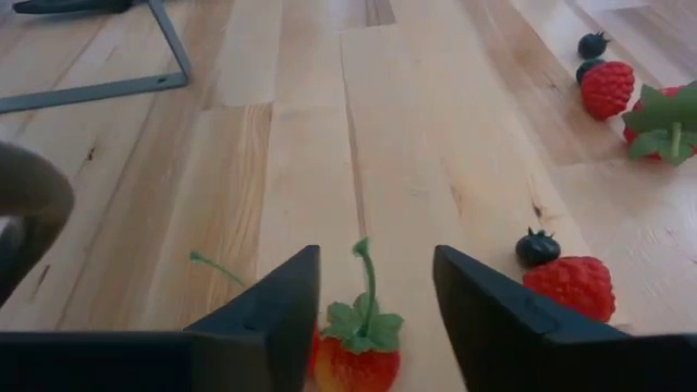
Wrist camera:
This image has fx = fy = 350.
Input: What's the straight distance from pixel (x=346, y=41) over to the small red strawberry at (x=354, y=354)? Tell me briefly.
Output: Taking depth into account, pixel (x=346, y=41) and the small red strawberry at (x=354, y=354) are 21.0 cm apart.
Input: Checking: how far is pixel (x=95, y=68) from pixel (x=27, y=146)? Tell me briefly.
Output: The real-world distance between pixel (x=95, y=68) and pixel (x=27, y=146) is approximately 8.1 cm.
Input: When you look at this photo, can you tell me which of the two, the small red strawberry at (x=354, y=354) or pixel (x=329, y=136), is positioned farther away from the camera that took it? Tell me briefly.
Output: Depth comparison of the small red strawberry at (x=354, y=354) and pixel (x=329, y=136): the farther is pixel (x=329, y=136).
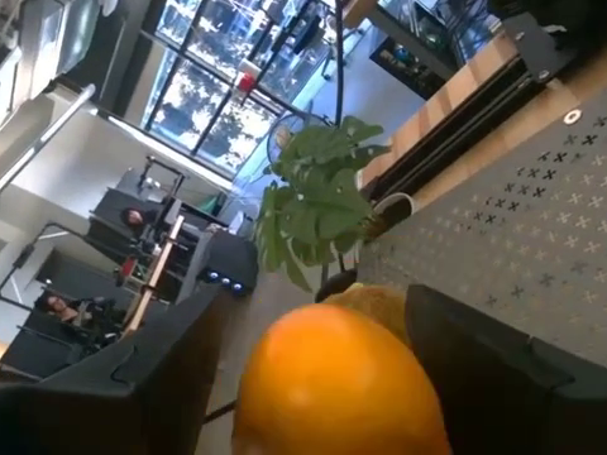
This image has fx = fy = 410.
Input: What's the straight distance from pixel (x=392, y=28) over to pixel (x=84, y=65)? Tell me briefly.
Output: Taking depth into account, pixel (x=392, y=28) and pixel (x=84, y=65) are 417.9 cm apart.
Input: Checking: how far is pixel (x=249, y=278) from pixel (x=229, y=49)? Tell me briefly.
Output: The real-world distance between pixel (x=249, y=278) and pixel (x=229, y=49) is approximately 236.9 cm.
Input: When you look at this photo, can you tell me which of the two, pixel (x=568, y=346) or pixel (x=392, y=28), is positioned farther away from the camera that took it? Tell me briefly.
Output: Depth comparison of pixel (x=568, y=346) and pixel (x=392, y=28): the farther is pixel (x=392, y=28).
